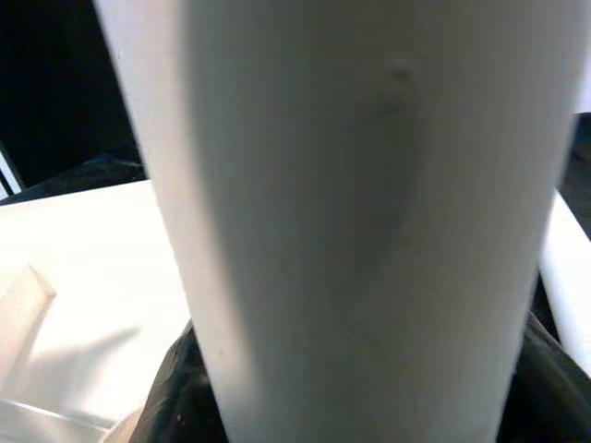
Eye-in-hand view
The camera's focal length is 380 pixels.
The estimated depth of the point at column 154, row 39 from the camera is 4.4 cm.
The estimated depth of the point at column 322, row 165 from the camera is 4.4 cm.
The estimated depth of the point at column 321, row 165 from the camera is 4.4 cm.
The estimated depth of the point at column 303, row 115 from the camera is 4.2 cm.
